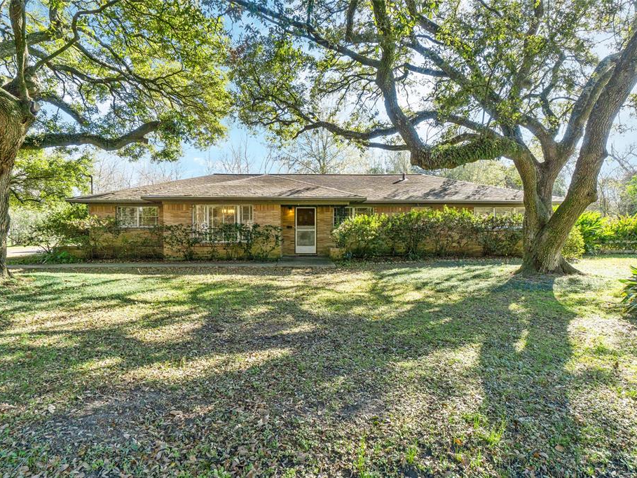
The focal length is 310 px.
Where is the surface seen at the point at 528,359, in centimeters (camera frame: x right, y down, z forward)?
(234, 135, 350)

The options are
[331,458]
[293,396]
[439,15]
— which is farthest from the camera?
[439,15]

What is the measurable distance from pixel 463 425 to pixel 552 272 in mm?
7928

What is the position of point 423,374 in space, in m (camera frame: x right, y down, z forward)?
(1.06, 1.37, 3.15)

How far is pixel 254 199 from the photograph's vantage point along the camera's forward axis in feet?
39.0

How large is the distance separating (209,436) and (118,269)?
9.54 metres

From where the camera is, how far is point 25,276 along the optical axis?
796cm

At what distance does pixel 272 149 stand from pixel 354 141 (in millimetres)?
19083

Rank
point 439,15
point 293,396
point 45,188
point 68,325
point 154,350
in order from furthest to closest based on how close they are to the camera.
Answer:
point 45,188
point 439,15
point 68,325
point 154,350
point 293,396

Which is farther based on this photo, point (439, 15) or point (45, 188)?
point (45, 188)

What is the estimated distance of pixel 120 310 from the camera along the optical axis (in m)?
5.42

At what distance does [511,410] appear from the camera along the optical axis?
8.44 feet

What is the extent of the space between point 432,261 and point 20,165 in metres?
17.6

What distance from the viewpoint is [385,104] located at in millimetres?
8339

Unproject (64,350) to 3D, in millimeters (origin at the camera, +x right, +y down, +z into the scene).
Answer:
(-3040, 1325, 3698)

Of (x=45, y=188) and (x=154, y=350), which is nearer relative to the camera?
(x=154, y=350)

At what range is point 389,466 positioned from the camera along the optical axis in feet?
6.60

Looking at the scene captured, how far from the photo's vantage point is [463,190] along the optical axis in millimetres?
15272

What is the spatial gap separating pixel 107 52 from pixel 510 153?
1256 cm

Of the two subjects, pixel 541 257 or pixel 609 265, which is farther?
pixel 609 265

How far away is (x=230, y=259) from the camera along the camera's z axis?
1200 centimetres

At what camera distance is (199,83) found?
34.6ft

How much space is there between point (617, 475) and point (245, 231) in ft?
36.8
